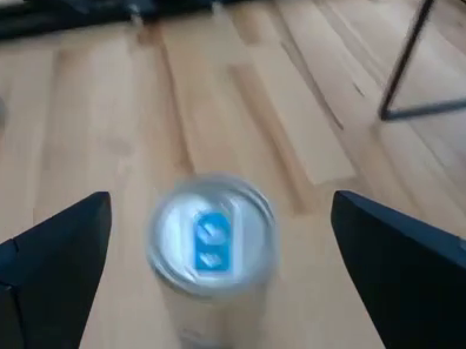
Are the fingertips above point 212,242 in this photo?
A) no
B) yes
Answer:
B)
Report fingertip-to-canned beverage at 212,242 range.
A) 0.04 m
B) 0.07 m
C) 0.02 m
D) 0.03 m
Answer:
A)
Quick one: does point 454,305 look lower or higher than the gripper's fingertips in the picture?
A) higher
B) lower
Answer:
B)
